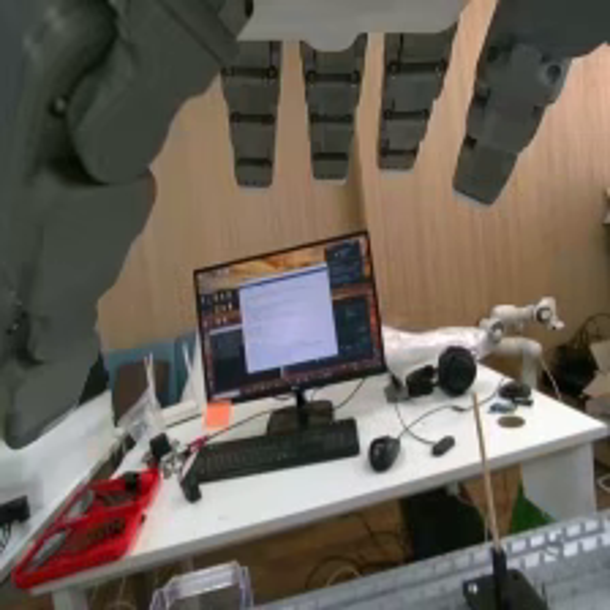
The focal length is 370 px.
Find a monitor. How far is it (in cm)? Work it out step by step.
Position in the image: (298, 319)
Endpoints: (202, 336), (377, 313)
Apparent span = √((377 − 202)² + (336 − 313)²) = 177 px
Physical span ≈ 51.3 cm
Distance from the camera = focal length × physical span ÷ apparent span = 370 × 51.3 ÷ 177 = 107.2 cm
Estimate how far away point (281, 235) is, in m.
2.63
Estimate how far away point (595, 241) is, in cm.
279.7
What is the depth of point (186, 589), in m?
0.41
